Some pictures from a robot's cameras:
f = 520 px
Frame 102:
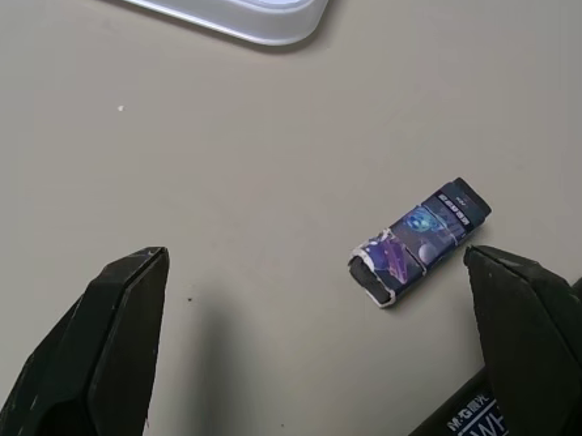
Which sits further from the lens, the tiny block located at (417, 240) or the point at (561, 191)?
the point at (561, 191)
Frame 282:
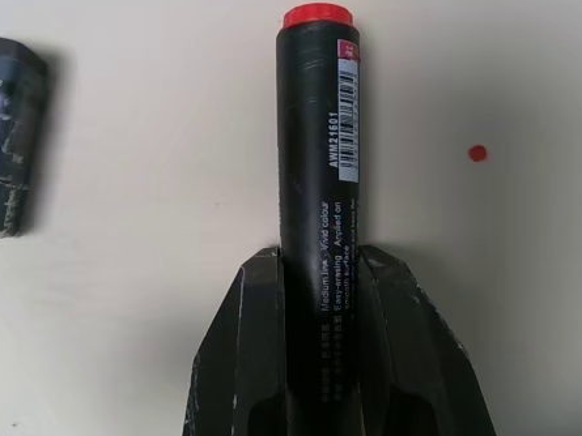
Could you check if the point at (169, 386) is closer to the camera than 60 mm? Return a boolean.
false
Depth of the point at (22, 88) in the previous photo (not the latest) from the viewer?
approximately 168 mm
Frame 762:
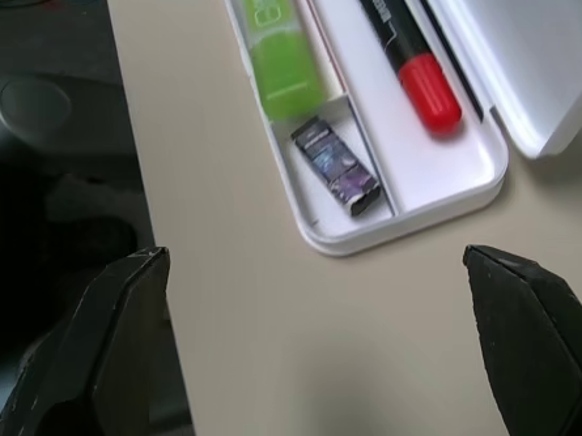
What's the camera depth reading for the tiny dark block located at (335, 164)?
approximately 215 mm
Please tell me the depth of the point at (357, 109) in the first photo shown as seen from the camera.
approximately 178 mm
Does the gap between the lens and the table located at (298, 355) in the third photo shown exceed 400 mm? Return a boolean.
false
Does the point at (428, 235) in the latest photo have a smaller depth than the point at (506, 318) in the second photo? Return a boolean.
false
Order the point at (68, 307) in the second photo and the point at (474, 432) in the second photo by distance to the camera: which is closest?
the point at (474, 432) in the second photo
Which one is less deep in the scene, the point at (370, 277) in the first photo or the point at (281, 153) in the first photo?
the point at (370, 277) in the first photo
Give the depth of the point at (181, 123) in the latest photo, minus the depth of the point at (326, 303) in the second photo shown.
143 mm
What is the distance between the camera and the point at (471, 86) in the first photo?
approximately 185 mm
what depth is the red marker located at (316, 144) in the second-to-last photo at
approximately 108 mm
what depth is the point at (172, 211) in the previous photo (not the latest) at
approximately 119 mm
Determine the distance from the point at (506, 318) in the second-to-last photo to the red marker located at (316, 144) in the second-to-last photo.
approximately 62 mm
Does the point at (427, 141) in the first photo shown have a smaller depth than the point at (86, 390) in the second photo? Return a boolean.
false
